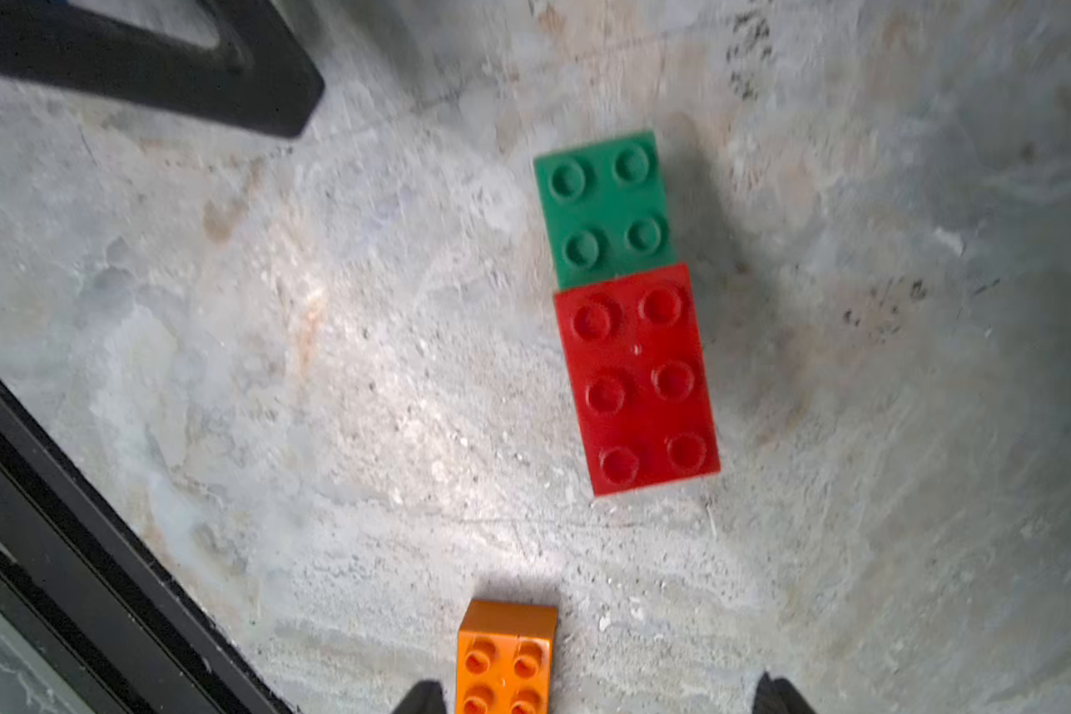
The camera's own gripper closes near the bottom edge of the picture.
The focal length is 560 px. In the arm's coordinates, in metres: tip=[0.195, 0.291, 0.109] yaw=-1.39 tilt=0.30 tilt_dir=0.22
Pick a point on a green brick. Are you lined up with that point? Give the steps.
Green brick: at (603, 201)
Going straight down, the gripper lands at: (590, 494)
Offset right in the image ≈ 0.003 m
Offset up in the image ≈ 0.087 m
Image right, in the arm's axes = (cos(yaw), sin(yaw)) = (cos(-1.39), sin(-1.39)) = (0.180, -0.984)
Image up, in the arm's axes = (-sin(yaw), cos(yaw)) = (0.984, 0.180)
Move = offset right × image right + offset up × image up = 0.003 × (0.180, -0.984) + 0.087 × (0.984, 0.180) = (0.086, 0.013) m
New position = tip + move = (0.195, 0.291) + (0.086, 0.013) = (0.281, 0.304) m
Length of the move = √(0.086² + 0.013²) = 0.087 m
Lined up (within 0.02 m)? 0.087 ≥ 0.02, so no
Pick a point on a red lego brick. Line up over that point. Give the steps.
Red lego brick: at (626, 323)
Going straight down, the gripper lands at: (590, 494)
Offset right in the image ≈ 0.008 m
Offset up in the image ≈ 0.060 m
Image right, in the arm's axes = (cos(yaw), sin(yaw)) = (cos(-1.39), sin(-1.39)) = (0.180, -0.984)
Image up, in the arm's axes = (-sin(yaw), cos(yaw)) = (0.984, 0.180)
Move = offset right × image right + offset up × image up = 0.008 × (0.180, -0.984) + 0.060 × (0.984, 0.180) = (0.060, 0.003) m
New position = tip + move = (0.195, 0.291) + (0.060, 0.003) = (0.255, 0.294) m
Length of the move = √(0.060² + 0.003²) = 0.060 m
Lined up before moving (within 0.02 m)? 0.060 ≥ 0.02, so no
